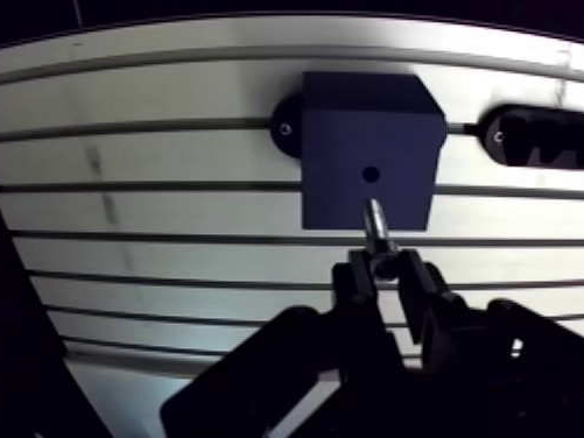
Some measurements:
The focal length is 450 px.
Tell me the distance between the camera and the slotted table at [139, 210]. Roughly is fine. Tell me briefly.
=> Around 35 centimeters.
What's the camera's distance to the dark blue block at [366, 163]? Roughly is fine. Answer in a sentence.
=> The camera is 23 centimeters from the dark blue block at [366, 163].
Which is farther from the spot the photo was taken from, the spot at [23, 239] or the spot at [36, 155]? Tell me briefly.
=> I think the spot at [23, 239].
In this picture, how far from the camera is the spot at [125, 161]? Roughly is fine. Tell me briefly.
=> I'd say 32 centimeters.
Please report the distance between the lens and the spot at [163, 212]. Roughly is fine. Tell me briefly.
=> I'd estimate 35 centimeters.
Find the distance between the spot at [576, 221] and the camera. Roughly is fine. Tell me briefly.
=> I'd estimate 33 centimeters.
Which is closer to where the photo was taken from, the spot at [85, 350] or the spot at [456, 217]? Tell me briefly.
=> the spot at [456, 217]
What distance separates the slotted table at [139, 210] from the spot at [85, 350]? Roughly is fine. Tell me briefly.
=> It comes to 23 centimeters.
